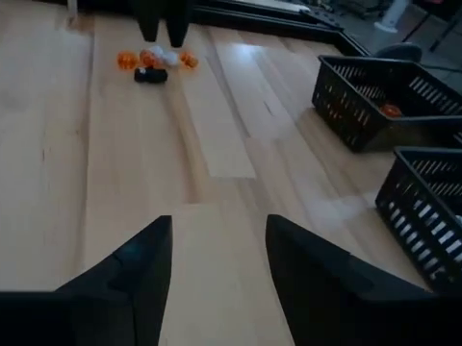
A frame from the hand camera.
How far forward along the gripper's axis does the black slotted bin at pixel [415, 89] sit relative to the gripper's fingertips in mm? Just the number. 295
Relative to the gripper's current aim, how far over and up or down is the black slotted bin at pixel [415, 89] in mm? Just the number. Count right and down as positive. 265, -19
